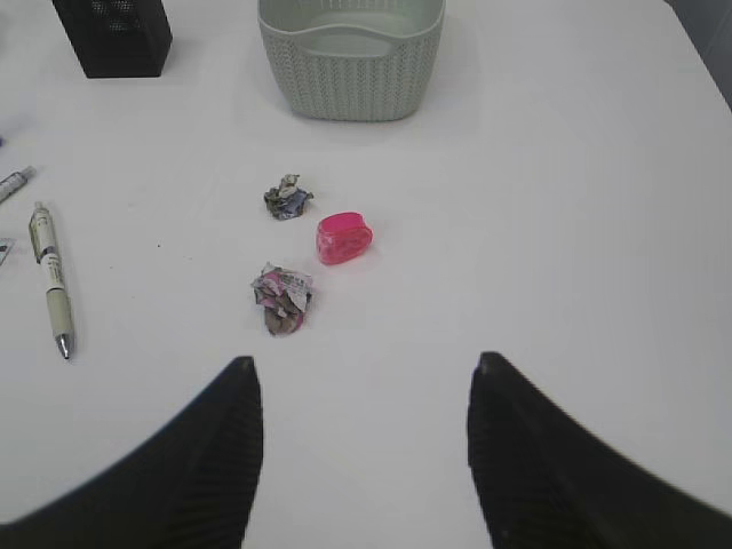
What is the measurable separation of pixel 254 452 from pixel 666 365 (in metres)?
0.33

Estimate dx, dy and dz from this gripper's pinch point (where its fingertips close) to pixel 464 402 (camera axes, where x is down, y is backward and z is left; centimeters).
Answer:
(6.6, -22.5, -6.1)

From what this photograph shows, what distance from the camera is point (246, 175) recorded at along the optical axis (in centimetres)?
46.9

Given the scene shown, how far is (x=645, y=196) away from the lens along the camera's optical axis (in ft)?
1.47

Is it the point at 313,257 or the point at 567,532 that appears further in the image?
the point at 313,257

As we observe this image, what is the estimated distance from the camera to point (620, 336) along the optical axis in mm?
372

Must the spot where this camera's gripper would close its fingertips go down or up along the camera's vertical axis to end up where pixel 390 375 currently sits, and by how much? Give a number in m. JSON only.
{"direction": "down", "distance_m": 0.052}

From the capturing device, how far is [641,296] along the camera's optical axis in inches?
15.42

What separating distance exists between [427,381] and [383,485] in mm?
68

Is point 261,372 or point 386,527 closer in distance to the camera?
point 386,527

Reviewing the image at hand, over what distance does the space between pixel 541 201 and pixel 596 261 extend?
0.07 metres

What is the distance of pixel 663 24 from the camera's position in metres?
0.60

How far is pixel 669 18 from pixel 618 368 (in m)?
0.44

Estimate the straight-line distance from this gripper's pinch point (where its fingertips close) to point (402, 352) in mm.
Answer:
250

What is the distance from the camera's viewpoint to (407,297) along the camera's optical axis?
39.3cm

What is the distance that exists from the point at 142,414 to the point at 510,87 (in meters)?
0.42

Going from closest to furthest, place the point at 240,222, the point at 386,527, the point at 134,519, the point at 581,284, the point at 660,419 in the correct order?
the point at 134,519
the point at 386,527
the point at 660,419
the point at 581,284
the point at 240,222

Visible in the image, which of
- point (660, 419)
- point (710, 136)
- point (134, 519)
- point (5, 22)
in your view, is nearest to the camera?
point (134, 519)

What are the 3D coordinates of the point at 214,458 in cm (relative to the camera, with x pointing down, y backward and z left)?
(3.0, -8.4, 2.3)

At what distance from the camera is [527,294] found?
15.49 inches

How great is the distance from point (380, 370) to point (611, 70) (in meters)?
0.39

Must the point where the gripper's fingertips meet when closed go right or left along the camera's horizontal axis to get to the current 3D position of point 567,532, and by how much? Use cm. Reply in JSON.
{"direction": "right", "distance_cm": 2.6}

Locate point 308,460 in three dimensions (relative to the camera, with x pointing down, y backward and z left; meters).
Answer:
(0.119, -0.326, 0.035)

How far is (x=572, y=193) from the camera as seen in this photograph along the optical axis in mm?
452

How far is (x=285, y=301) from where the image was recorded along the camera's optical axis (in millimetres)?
365

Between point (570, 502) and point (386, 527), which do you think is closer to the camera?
point (570, 502)

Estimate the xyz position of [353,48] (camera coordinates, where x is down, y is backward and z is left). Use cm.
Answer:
(-15.8, -43.4, 1.1)
